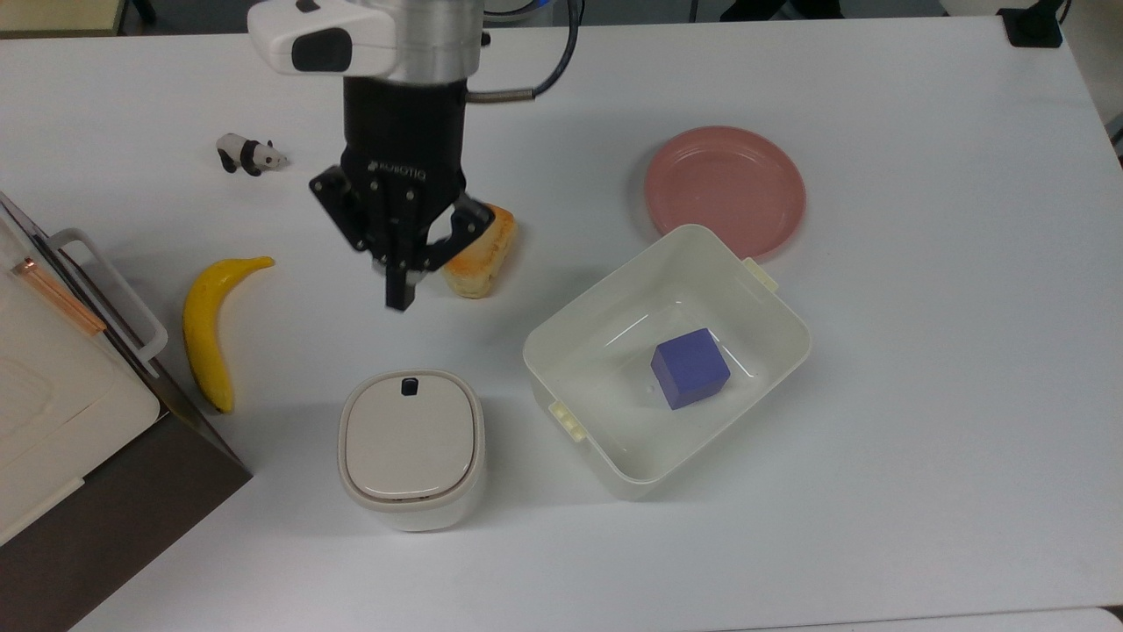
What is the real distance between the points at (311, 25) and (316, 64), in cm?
2.0
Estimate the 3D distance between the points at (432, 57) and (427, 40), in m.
0.01
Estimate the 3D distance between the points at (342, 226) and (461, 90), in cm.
13.3
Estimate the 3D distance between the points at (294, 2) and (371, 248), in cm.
17.4
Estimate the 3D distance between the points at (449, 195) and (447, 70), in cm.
8.6
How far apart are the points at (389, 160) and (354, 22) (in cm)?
8.5
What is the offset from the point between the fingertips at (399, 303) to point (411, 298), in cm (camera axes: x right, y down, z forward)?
1.2, -0.4, -1.5
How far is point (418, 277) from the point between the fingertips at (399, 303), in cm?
2.9
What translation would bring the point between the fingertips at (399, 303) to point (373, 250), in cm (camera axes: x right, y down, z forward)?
-1.3, -3.7, -2.8
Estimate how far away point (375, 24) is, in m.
0.42
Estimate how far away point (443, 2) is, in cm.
42.2
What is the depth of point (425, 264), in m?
0.54
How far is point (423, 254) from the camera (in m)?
0.54
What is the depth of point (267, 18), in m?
0.42
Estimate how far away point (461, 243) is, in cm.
52.2
